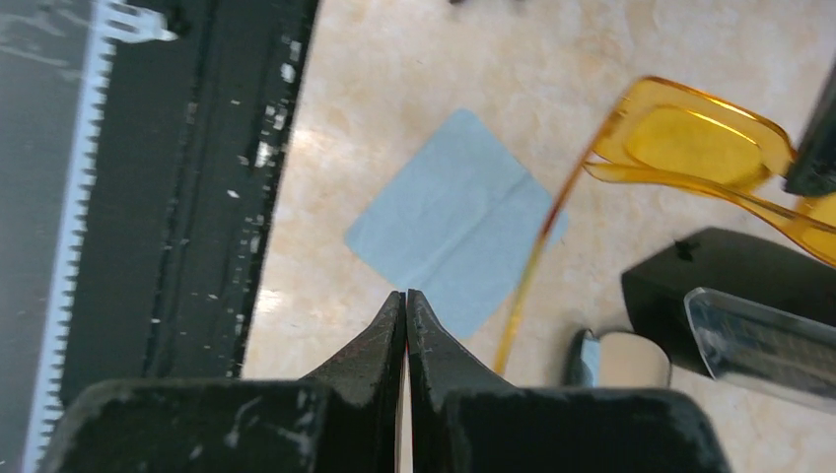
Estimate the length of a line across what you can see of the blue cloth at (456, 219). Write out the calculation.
Physical size ≈ 13.0 cm
Opposite edges: (400, 171), (520, 274)
Size in pixels = √((520 - 400)² + (274 - 171)²) = 158 px
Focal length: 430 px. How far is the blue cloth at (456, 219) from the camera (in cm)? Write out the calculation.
Distance = focal length · physical size / size in pixels = 430 · 13.0 / 158 = 35.4 cm
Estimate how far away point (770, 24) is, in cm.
35.8
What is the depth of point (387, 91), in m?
0.316
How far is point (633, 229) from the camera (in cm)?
36.6
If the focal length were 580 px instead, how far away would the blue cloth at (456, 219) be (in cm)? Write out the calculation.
Distance = focal length · physical size / size in pixels = 580 · 13.0 / 158 = 47.7 cm
